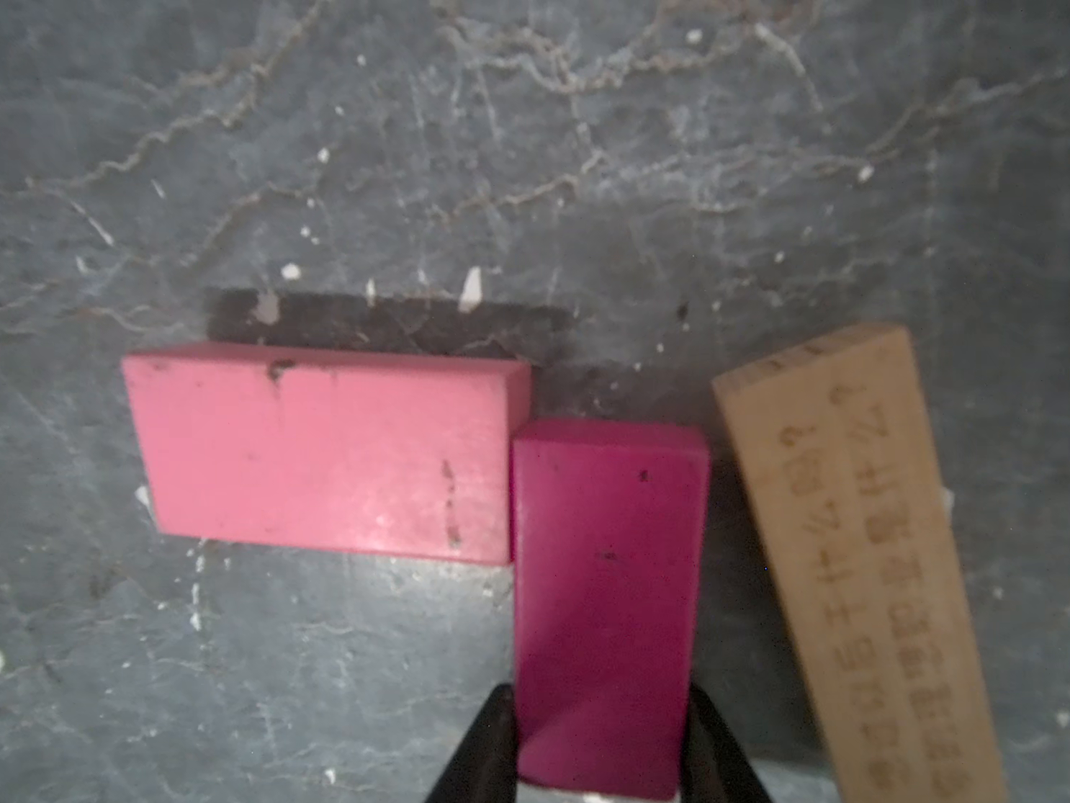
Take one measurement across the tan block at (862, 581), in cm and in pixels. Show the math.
True size ≈ 2.5 cm
Endpoints: (780, 602), (958, 559)
Size in pixels = √((958 - 780)² + (602 - 559)²) = 183 px
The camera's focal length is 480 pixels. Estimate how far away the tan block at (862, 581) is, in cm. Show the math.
Distance = focal length · true size / size in pixels = 480 · 2.5 / 183 = 6.6 cm
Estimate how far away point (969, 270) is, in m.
0.072
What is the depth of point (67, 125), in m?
0.080
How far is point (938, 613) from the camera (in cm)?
7.1
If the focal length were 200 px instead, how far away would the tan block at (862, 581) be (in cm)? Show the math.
Distance = focal length · true size / size in pixels = 200 · 2.5 / 183 = 2.7 cm
